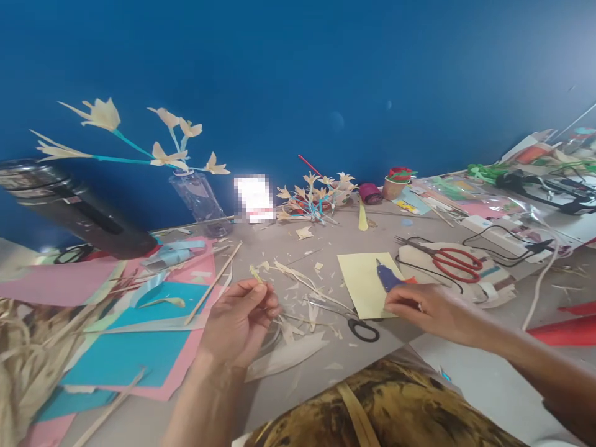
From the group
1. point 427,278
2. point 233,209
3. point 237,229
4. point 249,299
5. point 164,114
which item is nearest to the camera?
point 249,299

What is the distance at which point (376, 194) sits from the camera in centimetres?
59.0

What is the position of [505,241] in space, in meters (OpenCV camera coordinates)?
(0.530, 0.060, 0.457)

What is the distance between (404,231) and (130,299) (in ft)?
2.017

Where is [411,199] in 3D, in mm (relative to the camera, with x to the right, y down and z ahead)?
(391, -108, 638)

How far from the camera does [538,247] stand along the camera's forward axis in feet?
1.333

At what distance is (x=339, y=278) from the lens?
403mm

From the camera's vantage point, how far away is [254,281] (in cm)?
28.3

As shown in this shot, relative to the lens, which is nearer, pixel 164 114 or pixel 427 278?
pixel 164 114

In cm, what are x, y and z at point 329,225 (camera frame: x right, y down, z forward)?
(8.8, 0.8, 53.5)

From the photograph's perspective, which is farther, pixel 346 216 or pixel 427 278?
pixel 346 216

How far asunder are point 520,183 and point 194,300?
3.672 feet

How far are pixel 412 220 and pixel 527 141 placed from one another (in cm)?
75.4

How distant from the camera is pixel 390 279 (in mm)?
388

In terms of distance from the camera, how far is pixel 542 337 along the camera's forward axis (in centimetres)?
64.1

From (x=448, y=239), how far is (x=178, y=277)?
0.645m

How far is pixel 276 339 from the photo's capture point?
1.039 feet

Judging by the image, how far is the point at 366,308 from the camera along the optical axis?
33.8 cm

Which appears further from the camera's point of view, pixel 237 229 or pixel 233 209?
pixel 237 229

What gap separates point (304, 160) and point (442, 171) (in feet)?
2.170

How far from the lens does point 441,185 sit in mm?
700

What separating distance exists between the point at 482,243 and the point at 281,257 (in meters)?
0.519

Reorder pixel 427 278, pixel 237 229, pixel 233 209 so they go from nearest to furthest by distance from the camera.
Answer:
pixel 427 278
pixel 233 209
pixel 237 229
